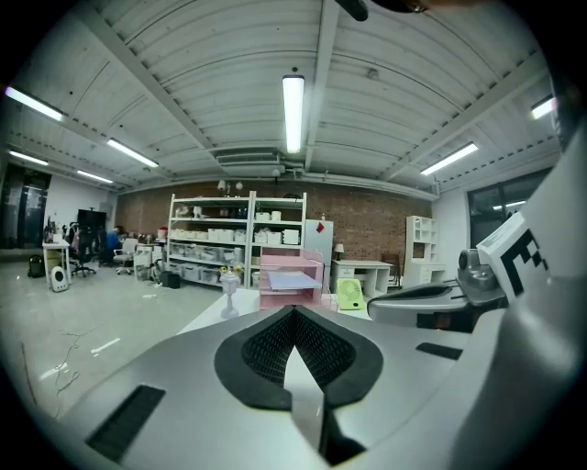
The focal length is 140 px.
Q1. Depth to the organizer seen at x=292, y=281, please.
A1. About 1.8 feet.

Q2. What depth would a depth sensor at the camera report for the spot at x=276, y=220?
A2. I'd estimate 8.3 feet.

Q3. Of the spot at x=221, y=146 and the spot at x=200, y=120, which one is farther from the camera?
A3. That would be the spot at x=221, y=146.

Q4. Say the depth of the spot at x=303, y=173.
A4. Roughly 9.0 feet.

Q5. distance camera the spot at x=231, y=248
A5. Its depth is about 8.7 feet.

Q6. How far is the spot at x=241, y=162 from where the picture was taken?
A6. Its depth is about 8.1 feet.

Q7. Depth reading at the spot at x=275, y=191?
A7. 10.3 feet from the camera.

